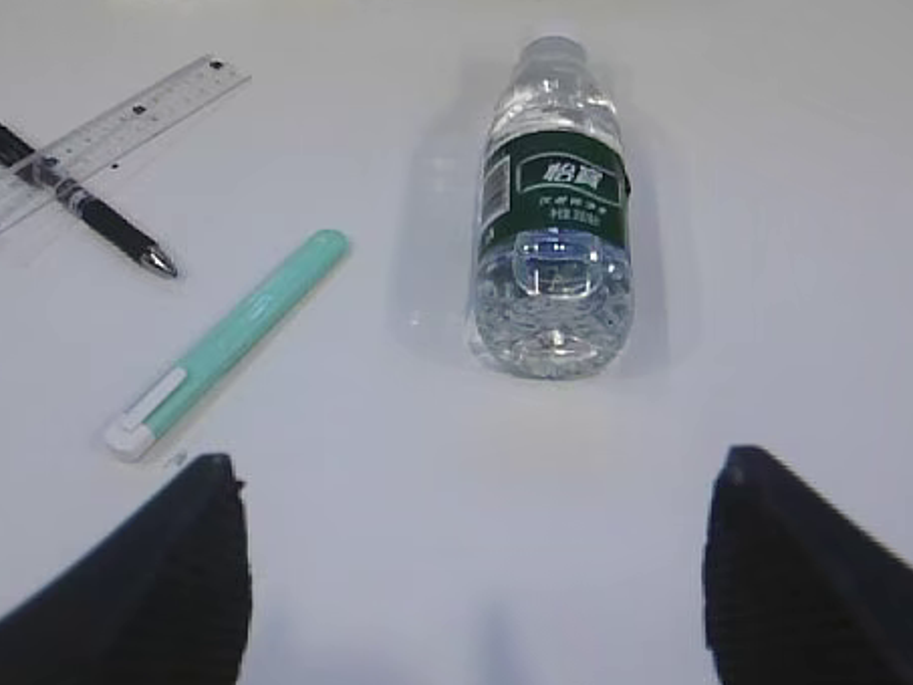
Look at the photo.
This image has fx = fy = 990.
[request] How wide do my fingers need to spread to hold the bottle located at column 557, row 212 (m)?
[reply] Approx. 0.059 m.
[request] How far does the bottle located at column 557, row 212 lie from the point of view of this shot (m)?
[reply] Approx. 0.367 m.
